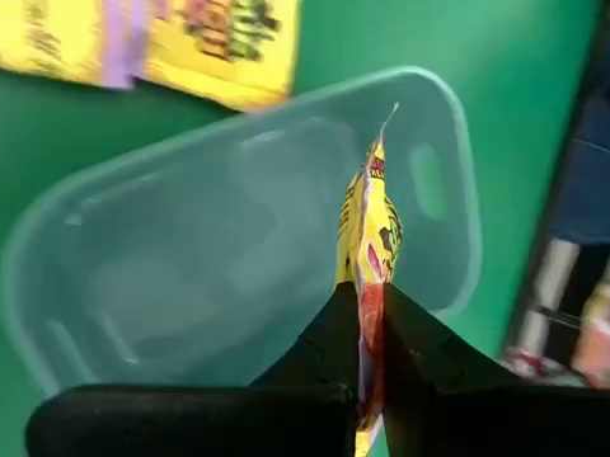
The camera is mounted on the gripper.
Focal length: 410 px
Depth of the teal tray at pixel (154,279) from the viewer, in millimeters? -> 167
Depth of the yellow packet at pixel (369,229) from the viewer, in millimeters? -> 103
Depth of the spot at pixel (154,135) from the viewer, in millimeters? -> 158
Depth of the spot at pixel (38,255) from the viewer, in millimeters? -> 145
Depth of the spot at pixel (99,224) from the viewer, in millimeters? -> 153
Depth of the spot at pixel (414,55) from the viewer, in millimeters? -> 219
